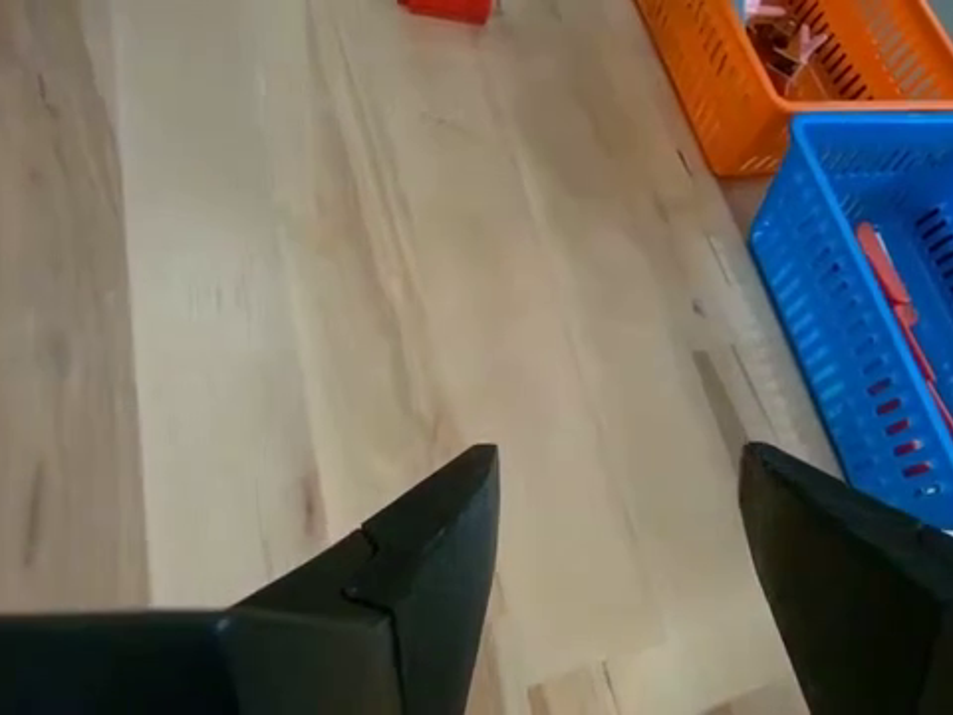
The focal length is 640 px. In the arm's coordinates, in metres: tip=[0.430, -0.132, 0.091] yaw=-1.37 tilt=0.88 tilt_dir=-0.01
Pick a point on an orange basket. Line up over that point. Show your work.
Orange basket: at (888, 66)
Going straight down, the gripper lands at: (524, 567)
Offset right in the picture ≈ 0.156 m
Offset up in the picture ≈ 0.225 m
Picture right, in the arm's axes = (cos(yaw), sin(yaw)) = (cos(-1.37), sin(-1.37)) = (0.199, -0.980)
Picture up, in the arm's axes = (-sin(yaw), cos(yaw)) = (0.980, 0.199)
Move = offset right * picture right + offset up * picture up = 0.156 * (0.199, -0.980) + 0.225 * (0.980, 0.199) = (0.252, -0.108) m
Goal = tip + move = (0.430, -0.132) + (0.252, -0.108) = (0.682, -0.240) m
Distance to move = sqrt(0.252^2 + (-0.108)^2) = 0.274 m
Already lined up (within 0.02 m)? 0.274 >= 0.02, so no
